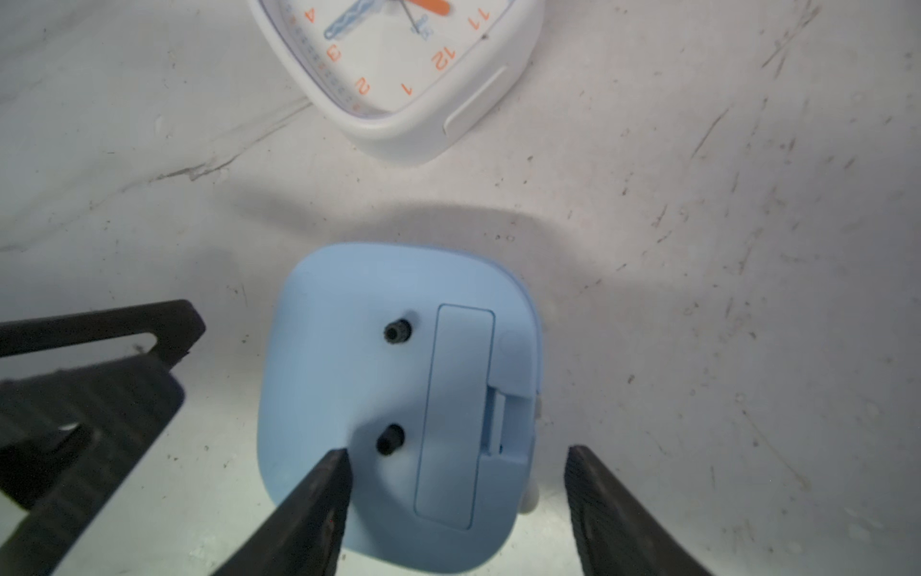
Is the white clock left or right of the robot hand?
Left.
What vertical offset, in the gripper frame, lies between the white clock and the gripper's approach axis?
Up 100 mm.
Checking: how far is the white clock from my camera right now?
About 115 mm.
